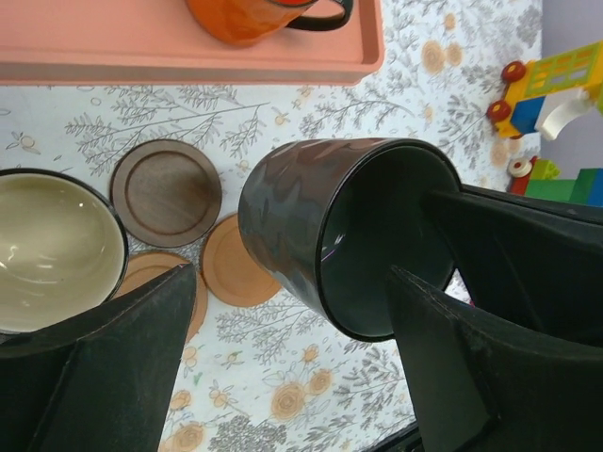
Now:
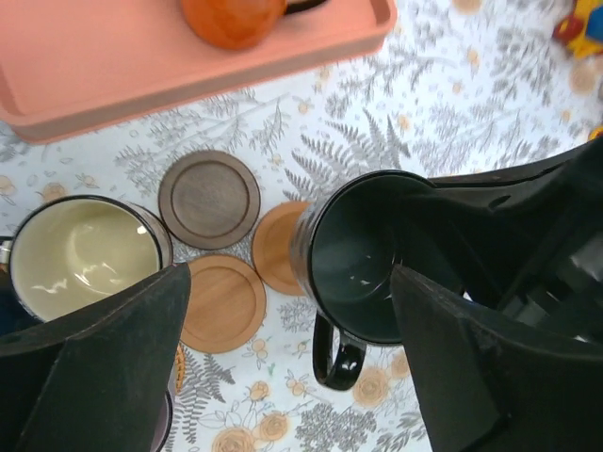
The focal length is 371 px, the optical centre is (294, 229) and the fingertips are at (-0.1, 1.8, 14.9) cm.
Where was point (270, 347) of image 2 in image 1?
[201, 356]
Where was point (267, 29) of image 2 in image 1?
[269, 36]
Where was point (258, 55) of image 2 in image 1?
[252, 57]
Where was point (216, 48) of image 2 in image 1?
[212, 37]
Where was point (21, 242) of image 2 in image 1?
out of view
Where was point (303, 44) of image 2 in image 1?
[296, 60]
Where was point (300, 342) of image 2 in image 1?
[231, 353]
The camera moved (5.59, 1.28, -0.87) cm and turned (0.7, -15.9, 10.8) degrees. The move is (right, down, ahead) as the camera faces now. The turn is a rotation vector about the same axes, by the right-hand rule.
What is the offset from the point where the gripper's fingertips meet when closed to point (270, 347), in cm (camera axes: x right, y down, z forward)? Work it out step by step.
Same point in image 1: (201, 356)
Lens distortion: small
Without the rotation = (201, 356) rotated by (-0.7, 15.9, -10.8) degrees = (330, 364)
Parallax in x = 330 − 270 = 60 px
Pixels from centre = 330 − 294 = 36 px
Depth = (focal length × move right − pixels from centre × move ahead) / parallax = (371 × 5.59 − 36 × (-0.87)) / 60 = (2073.89 − (-31.32)) / 60 = 2105.21 / 60 = 35.1 cm
Right of the camera = (x − centre x) × depth / focal length = (270 − 294) × 35.1 / 371 = -2.3 cm
Down from the camera = (y − centre y) × depth / focal length = (347 − 229) × 35.1 / 371 = 11.2 cm
Offset = (right, down, depth) − fingertips = (-2.3, 11.2, 35.1) − (-0.1, 1.8, 14.9) = (-2.2, 9.4, 20.2) cm
Would the fingertips close on that exact spot? no
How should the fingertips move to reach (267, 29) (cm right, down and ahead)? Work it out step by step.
Same point in image 1: (269, 36)
Lens distortion: small
Without the rotation = (269, 36) rotated by (-0.7, 15.9, -10.8) degrees = (336, 39)
Parallax in x = 336 − 267 = 69 px
Pixels from centre = 336 − 294 = 42 px
Depth = (focal length × move right − pixels from centre × move ahead) / parallax = (371 × 5.59 − 42 × (-0.87)) / 69 = (2073.89 − (-36.54)) / 69 = 2110.43 / 69 = 30.6 cm
Right of the camera ≈ -2.3 cm
Down from the camera ≈ -16.7 cm
Offset = (right, down, depth) − fingertips = (-2.3, -16.7, 30.6) − (-0.1, 1.8, 14.9) = (-2.2, -18.5, 15.7) cm
Would the fingertips close on that exact spot? no
